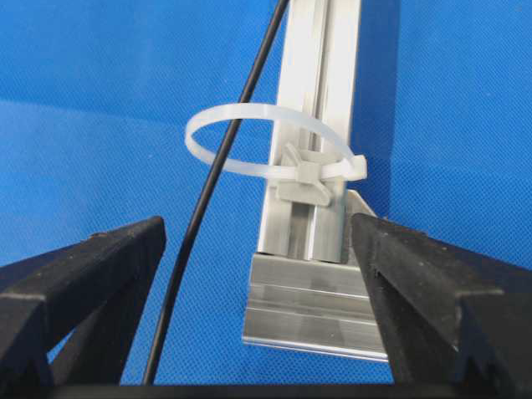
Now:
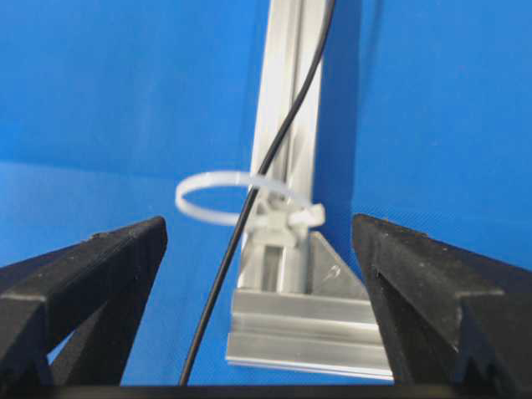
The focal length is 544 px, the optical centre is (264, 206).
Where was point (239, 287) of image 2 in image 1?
[259, 252]
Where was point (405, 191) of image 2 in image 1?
[455, 146]
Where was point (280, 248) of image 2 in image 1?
[310, 206]
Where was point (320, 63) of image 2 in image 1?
out of view
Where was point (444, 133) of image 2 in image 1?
[503, 80]
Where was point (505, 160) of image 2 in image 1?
out of view
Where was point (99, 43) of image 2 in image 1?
out of view
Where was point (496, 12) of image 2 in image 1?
out of view
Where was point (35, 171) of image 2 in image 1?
[16, 107]
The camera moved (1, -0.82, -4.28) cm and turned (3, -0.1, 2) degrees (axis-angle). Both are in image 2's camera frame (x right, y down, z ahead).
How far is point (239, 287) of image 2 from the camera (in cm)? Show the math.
In image 1: (259, 252)
Lens distortion: small
Without the rotation = (259, 252) rotated by (-3, 0.1, -2) degrees = (262, 281)
Disparity in x = 262 - 239 = 23 px
Pixels from centre = 262 - 264 = -2 px
Depth = (focal length * move right - pixels from centre * move ahead) / disparity = (544 * 1 - (-2) * (-4.28)) / 23 = (544 - 8.56) / 23 = 535.44 / 23 = 23.3 cm
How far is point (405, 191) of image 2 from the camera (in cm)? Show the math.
In image 1: (455, 146)
Lens distortion: small
Without the rotation = (455, 146) rotated by (-3, 0.1, -2) degrees = (453, 168)
Disparity in x = 453 - 405 = 48 px
Pixels from centre = 453 - 264 = 189 px
Depth = (focal length * move right - pixels from centre * move ahead) / disparity = (544 * 1 - 189 * (-4.28)) / 48 = (544 - (-808.92)) / 48 = 1352.92 / 48 = 28.2 cm
